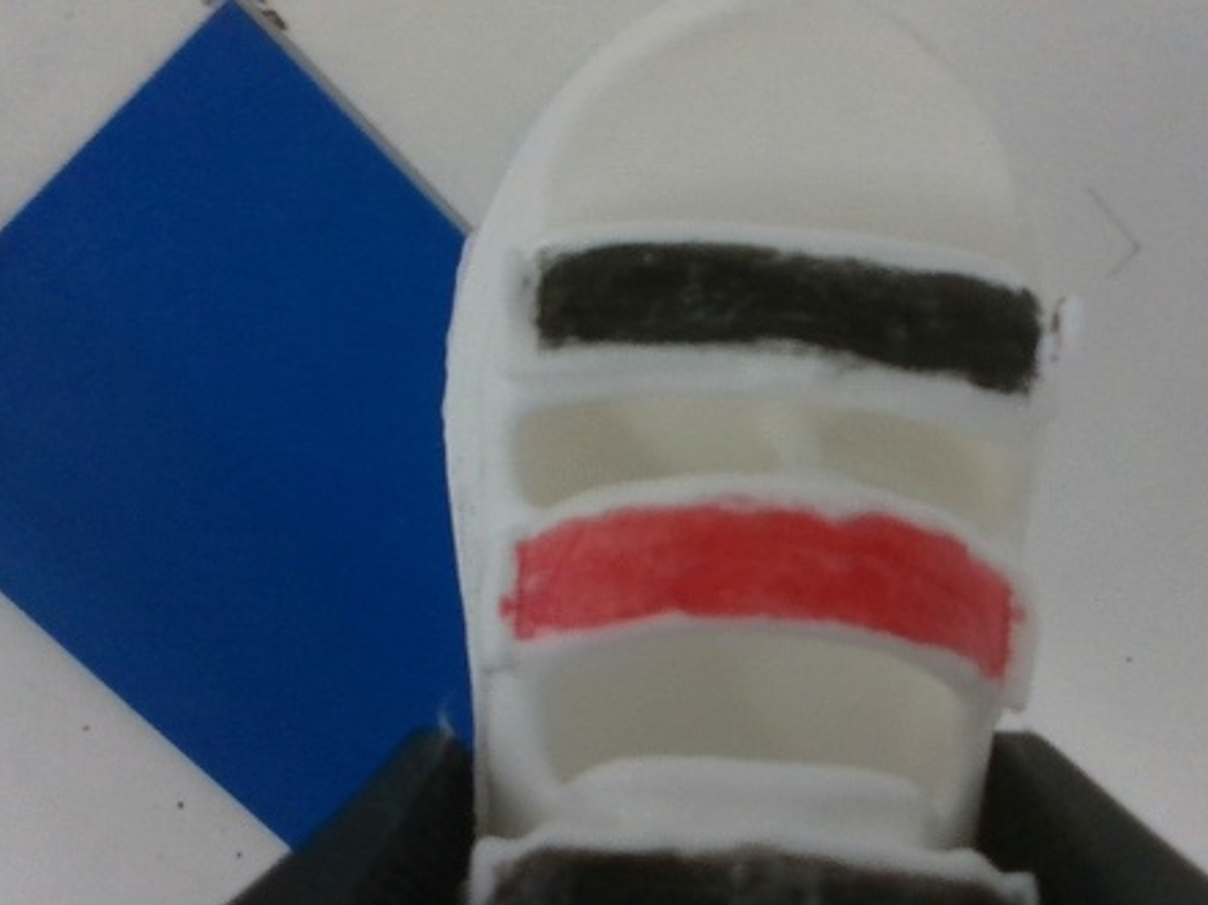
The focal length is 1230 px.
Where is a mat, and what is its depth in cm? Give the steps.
Location: (189, 466)
Opposite edges: (22, 211), (460, 639)
Apparent size = √((460 - 22)² + (639 - 211)²) = 612 px
Real size ≈ 10.4 cm
Depth = focal length × real size / apparent size = 1230 × 10.4 / 612 = 20.9 cm
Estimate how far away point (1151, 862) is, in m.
0.09
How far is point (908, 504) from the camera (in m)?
0.09
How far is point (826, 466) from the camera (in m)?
0.09
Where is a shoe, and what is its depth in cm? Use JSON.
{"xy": [758, 411], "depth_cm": 8.9}
